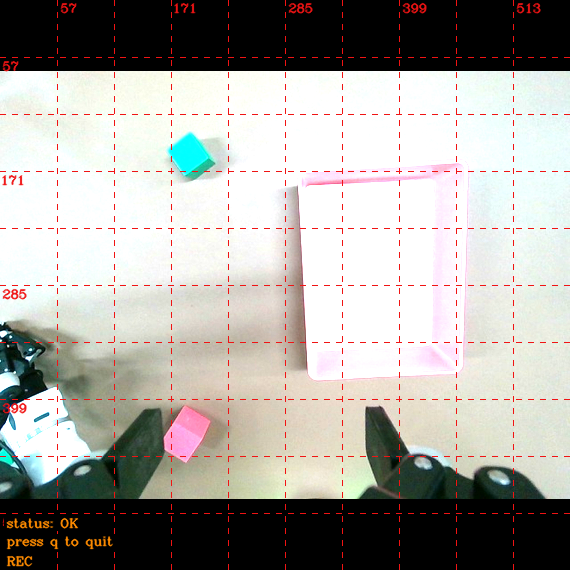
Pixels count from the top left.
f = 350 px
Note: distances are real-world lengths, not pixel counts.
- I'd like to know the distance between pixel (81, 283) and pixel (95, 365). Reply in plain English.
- roughly 16.2 centimetres
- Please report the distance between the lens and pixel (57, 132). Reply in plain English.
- About 58.8 centimetres.
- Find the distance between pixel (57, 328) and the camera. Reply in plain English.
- 65.3 centimetres.
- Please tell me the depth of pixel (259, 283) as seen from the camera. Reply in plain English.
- Close to 62.3 centimetres.
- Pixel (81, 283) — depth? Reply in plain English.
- About 63.6 centimetres from the camera.
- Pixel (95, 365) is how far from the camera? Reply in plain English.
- 66.5 centimetres.
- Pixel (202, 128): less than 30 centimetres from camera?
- no
